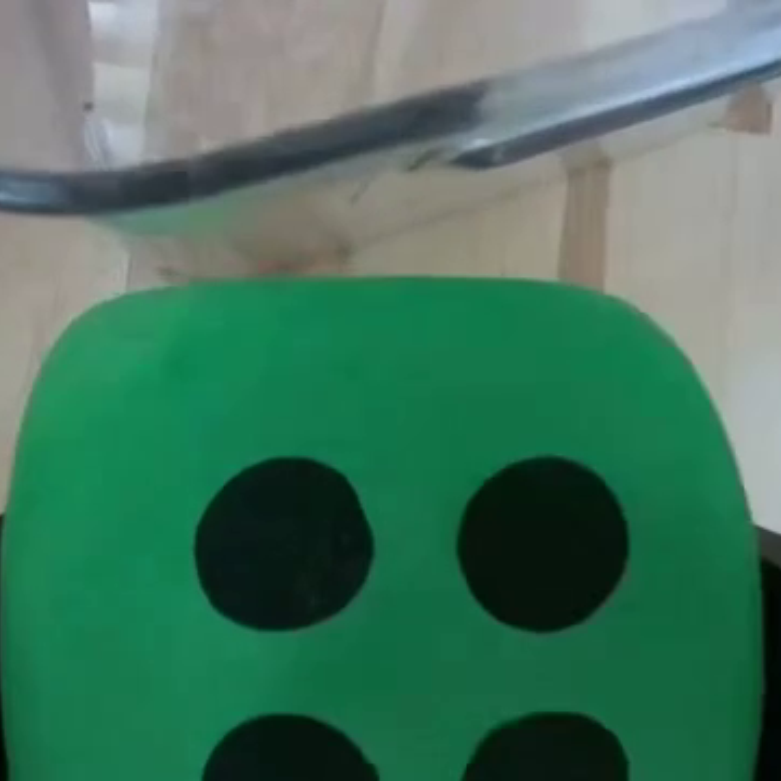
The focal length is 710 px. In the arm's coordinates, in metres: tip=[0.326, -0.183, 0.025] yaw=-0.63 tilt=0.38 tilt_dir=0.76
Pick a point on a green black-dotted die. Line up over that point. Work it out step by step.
Green black-dotted die: at (380, 500)
Spot straight below the gripper: (362, 520)
Error right in the image ≈ -0.005 m (measured in the arm's xy plane; from this camera angle, the point appears right of the landing spot)
Error up in the image ≈ 0.009 m
Image right, in the arm's axes = (cos(yaw), sin(yaw)) = (cos(-0.63), sin(-0.63)) = (0.808, -0.589)
Image up, in the arm's axes = (-sin(yaw), cos(yaw)) = (0.589, 0.808)
Move = error right × image right + error up × image up = -0.005 × (0.808, -0.589) + 0.009 × (0.589, 0.808) = (0.001, 0.010) m
New position = tip + move = (0.326, -0.183) + (0.001, 0.010) = (0.327, -0.173) m
Distance to move = √(0.001² + 0.010²) = 0.010 m
Already lined up (within 0.02 m)? 0.010 < 0.02, so yes
